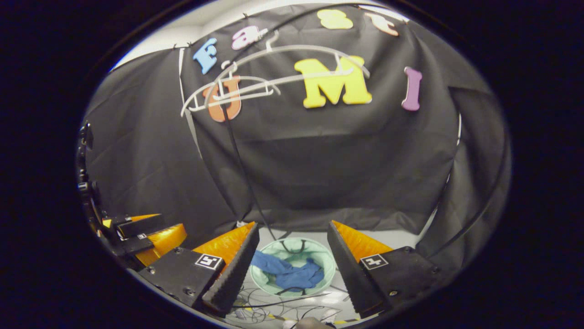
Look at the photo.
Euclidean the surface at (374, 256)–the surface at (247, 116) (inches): 32.7
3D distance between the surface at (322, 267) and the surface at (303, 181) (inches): 22.1
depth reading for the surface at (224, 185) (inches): 36.3
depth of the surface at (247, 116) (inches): 29.0
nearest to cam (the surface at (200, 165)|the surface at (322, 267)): surface at (322, 267)
